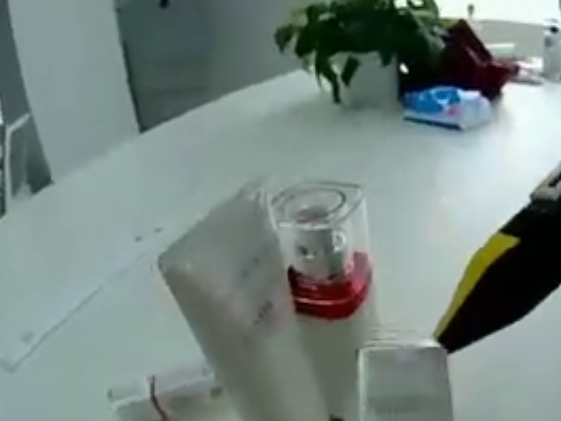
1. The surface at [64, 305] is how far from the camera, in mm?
495 millimetres
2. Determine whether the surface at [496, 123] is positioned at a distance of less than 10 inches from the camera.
no
